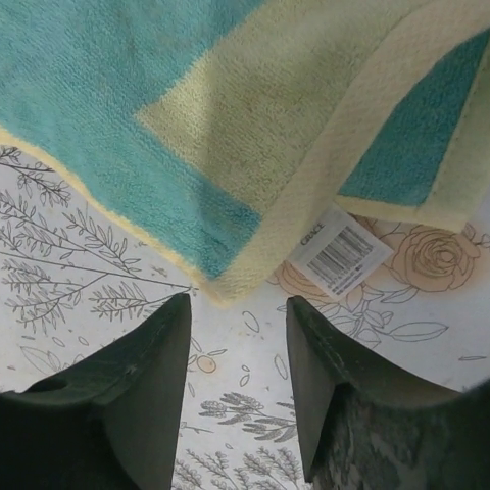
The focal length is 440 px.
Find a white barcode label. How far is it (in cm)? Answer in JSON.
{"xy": [339, 254], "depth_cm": 16.6}
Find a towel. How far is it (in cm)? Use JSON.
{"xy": [222, 114], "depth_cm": 15.2}
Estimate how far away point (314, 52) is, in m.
0.13
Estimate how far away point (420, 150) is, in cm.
14.3
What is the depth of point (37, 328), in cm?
22.6
